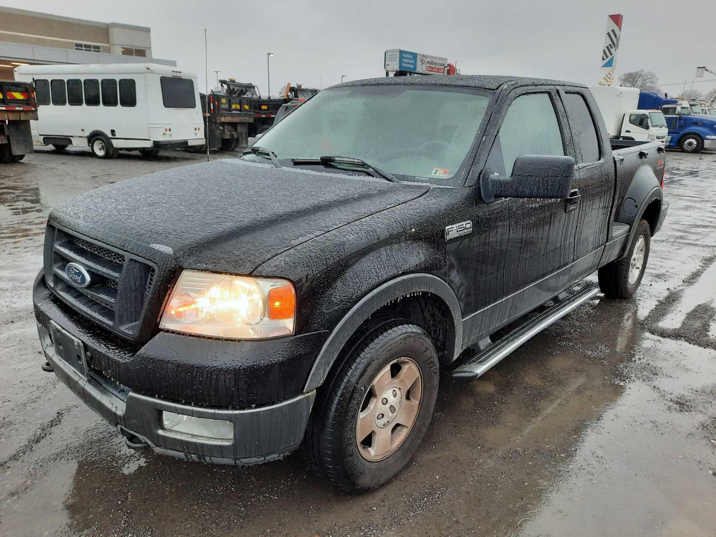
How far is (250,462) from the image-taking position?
2.00 m

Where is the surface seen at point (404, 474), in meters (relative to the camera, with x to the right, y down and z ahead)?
(0.23, 1.01, 2.61)

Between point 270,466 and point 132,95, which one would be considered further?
point 132,95

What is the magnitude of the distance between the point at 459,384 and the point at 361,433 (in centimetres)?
140

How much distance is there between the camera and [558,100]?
3600 mm

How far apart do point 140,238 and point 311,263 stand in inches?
27.5

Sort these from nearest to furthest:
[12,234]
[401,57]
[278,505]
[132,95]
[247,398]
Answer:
1. [247,398]
2. [278,505]
3. [12,234]
4. [401,57]
5. [132,95]

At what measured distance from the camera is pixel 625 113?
2105 cm

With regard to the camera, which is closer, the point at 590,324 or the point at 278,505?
the point at 278,505

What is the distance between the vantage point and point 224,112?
694 inches

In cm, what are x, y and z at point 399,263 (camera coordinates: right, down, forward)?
(18, -2, 227)

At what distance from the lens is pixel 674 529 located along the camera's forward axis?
2287 mm

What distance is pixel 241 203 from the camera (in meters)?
2.39

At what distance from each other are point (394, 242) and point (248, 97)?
58.3 ft

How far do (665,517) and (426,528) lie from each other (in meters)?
1.07

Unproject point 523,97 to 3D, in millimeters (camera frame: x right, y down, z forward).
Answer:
(991, -1027, 3205)

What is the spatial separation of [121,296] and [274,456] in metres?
0.84

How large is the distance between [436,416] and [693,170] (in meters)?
18.4

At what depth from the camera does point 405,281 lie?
2.30 metres

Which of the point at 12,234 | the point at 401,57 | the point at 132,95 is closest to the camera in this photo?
the point at 12,234

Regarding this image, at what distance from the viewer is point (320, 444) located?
2178 millimetres

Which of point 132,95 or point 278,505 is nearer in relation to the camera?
point 278,505

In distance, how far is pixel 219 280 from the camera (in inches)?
76.0
